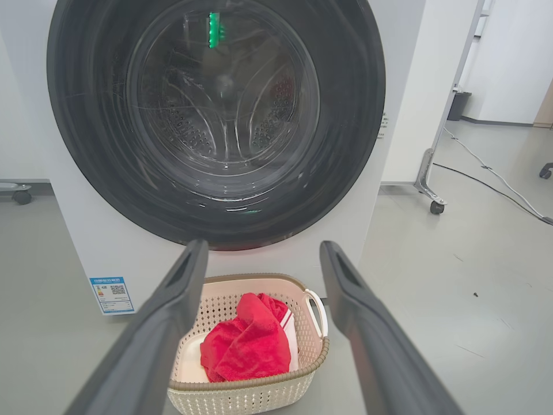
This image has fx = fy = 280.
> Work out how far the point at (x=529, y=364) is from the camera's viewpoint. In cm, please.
Close to 58.4 cm.
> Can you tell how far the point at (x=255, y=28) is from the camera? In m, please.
0.385 m from the camera.
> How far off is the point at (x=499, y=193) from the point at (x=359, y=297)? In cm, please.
Around 165.8 cm.
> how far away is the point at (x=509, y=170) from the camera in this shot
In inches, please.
66.5 in.
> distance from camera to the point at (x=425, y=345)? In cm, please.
About 60.9 cm.
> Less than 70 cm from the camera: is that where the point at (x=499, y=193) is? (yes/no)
No.
